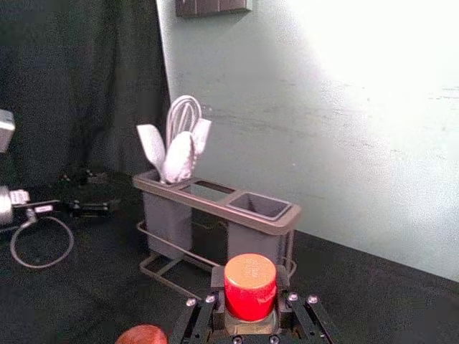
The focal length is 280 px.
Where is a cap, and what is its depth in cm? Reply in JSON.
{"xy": [251, 288], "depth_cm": 12.9}
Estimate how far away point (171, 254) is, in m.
0.41
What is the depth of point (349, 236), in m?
0.83
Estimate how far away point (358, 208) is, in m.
0.79
